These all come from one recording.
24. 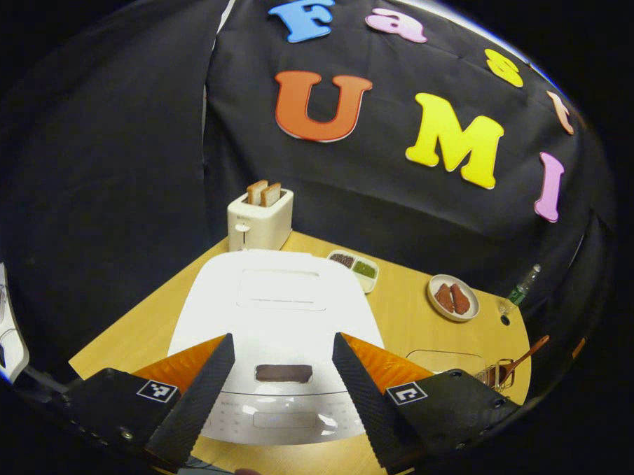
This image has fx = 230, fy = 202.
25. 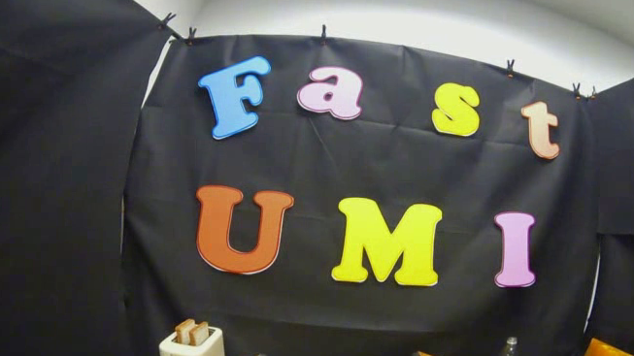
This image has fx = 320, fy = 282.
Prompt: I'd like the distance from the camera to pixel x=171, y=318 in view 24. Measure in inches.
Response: 12.8

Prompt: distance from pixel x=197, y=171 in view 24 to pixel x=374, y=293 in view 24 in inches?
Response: 29.0

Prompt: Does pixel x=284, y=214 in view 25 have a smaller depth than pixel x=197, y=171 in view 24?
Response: no

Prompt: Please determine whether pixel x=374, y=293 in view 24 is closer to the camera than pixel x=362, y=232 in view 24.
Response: yes

